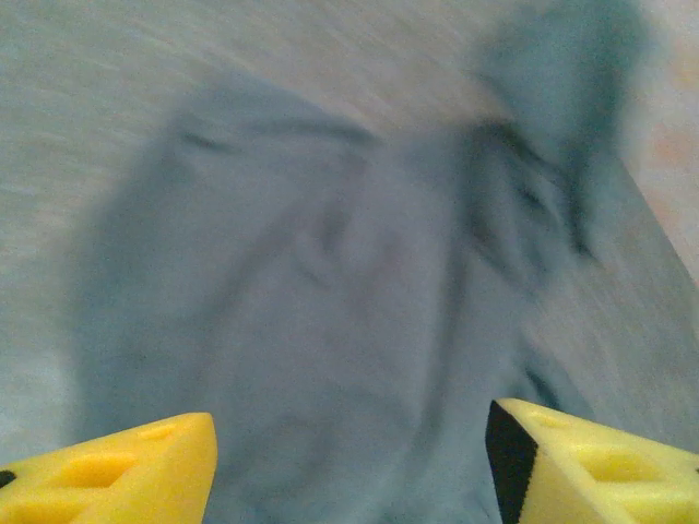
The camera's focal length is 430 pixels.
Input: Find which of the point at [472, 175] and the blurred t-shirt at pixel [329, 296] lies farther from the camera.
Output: The point at [472, 175]
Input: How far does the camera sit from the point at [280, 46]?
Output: 43.1 cm
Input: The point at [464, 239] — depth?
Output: 42.8 cm
